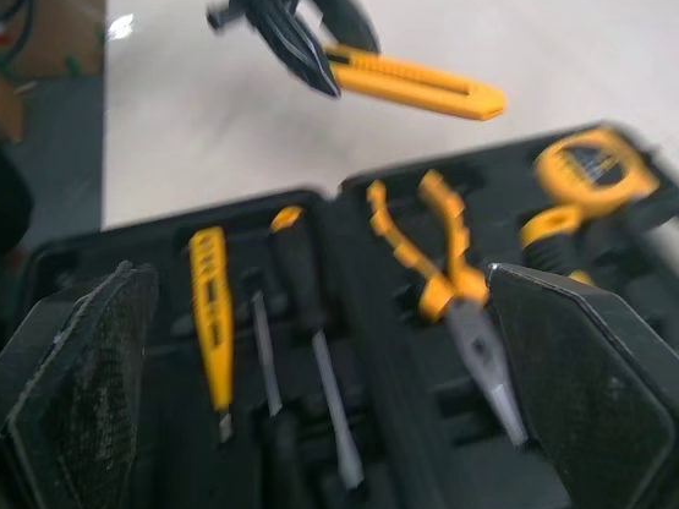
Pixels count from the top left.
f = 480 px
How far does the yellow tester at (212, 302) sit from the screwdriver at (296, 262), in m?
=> 0.050
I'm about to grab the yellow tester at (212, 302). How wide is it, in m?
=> 0.018
